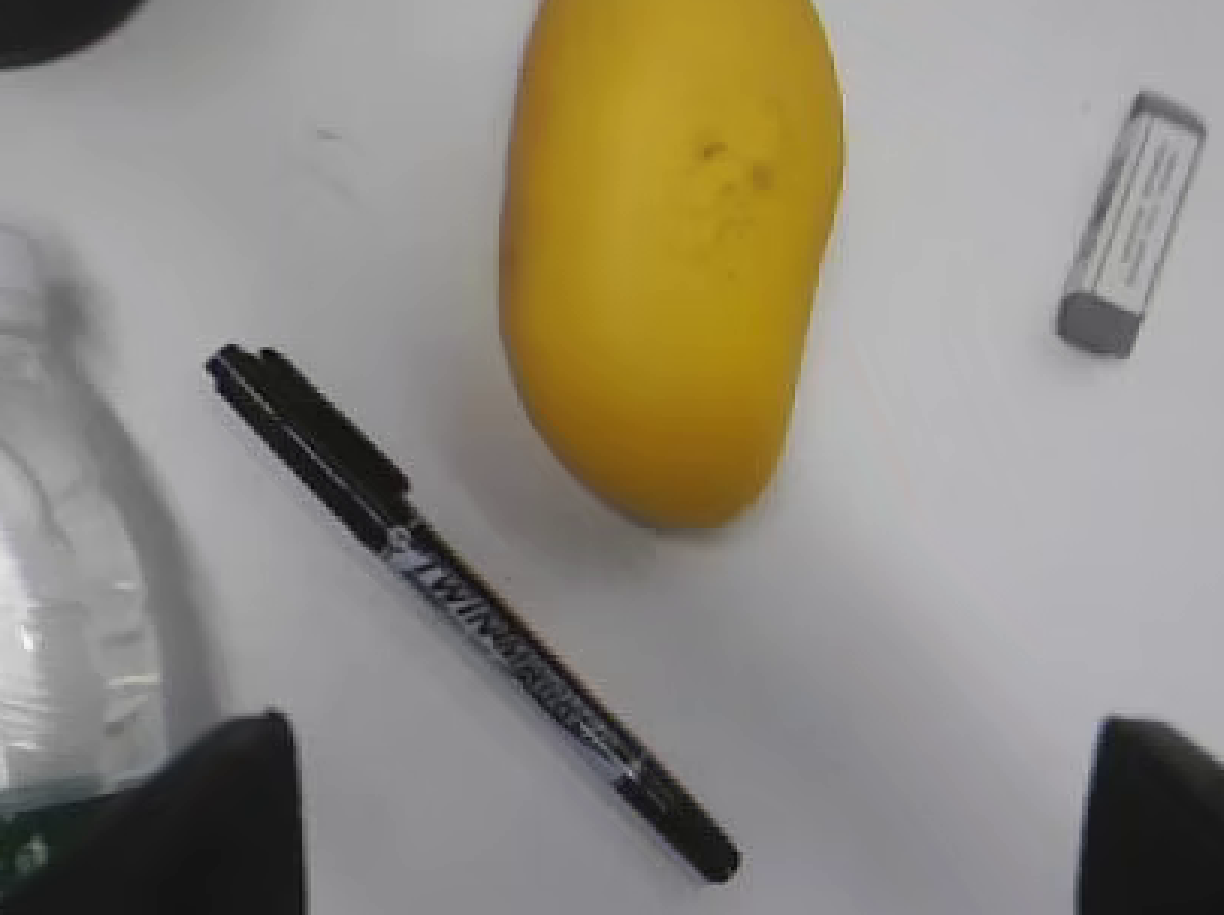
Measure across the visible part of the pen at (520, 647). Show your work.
Actual span ≈ 13.8 cm
Endpoints: (222, 349), (739, 866)
Span in pixels = √((739 - 222)² + (866 - 349)²) = 731 px
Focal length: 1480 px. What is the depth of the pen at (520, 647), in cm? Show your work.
Distance from the camera = focal length · actual span / span in pixels = 1480 · 13.8 / 731 = 27.9 cm
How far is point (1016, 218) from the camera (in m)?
0.32
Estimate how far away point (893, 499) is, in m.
0.30
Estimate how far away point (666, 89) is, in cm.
25.2
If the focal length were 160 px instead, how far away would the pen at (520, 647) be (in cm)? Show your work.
Distance from the camera = focal length · actual span / span in pixels = 160 · 13.8 / 731 = 3.0 cm
